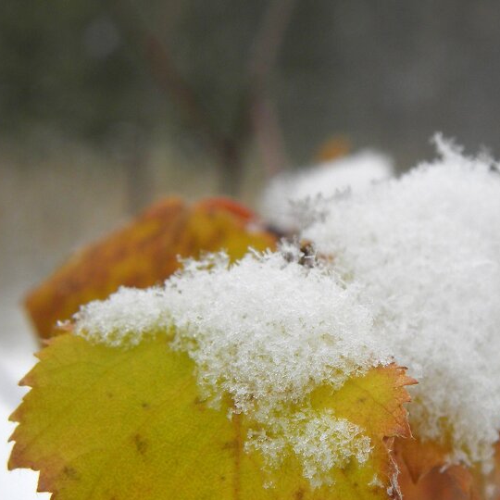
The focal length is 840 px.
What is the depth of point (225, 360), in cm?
6.5
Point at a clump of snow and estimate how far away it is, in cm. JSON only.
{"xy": [448, 282], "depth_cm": 7.5}
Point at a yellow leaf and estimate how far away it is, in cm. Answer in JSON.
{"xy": [202, 487], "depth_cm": 6.3}
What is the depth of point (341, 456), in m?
0.062
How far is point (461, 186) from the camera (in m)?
0.083
